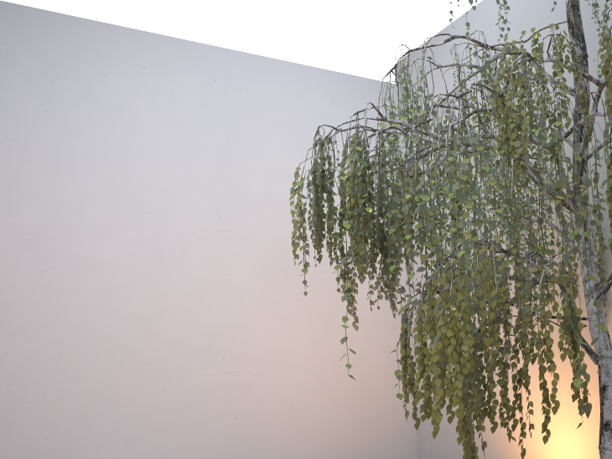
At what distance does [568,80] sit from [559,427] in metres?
1.95

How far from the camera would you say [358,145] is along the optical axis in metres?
2.71

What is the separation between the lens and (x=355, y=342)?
494cm

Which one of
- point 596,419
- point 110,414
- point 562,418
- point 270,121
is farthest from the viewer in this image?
point 270,121

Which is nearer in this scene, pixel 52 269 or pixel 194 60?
pixel 52 269

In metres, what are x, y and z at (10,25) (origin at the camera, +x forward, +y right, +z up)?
(4.53, -1.52, 1.07)

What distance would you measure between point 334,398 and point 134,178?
5.96 feet

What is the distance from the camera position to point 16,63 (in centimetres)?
450

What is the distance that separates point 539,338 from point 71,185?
3195 millimetres

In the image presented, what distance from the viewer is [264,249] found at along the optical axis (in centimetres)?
482

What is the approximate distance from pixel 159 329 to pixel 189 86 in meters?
1.51

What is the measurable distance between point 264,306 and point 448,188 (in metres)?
2.82

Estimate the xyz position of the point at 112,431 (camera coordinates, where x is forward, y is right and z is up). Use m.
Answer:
(4.26, -1.00, -1.11)

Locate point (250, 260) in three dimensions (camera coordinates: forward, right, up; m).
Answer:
(4.77, -0.34, -0.20)

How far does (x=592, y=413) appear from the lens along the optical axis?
3438 mm

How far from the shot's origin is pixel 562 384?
3.66m

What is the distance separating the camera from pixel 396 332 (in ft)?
16.7

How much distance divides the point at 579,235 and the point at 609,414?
44.6 inches

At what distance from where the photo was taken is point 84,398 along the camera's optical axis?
4246mm

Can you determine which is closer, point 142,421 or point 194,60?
point 142,421

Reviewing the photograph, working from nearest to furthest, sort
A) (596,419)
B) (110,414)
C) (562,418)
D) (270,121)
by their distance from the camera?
1. (596,419)
2. (562,418)
3. (110,414)
4. (270,121)

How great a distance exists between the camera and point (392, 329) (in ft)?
16.6

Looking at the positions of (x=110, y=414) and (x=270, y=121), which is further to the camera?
(x=270, y=121)
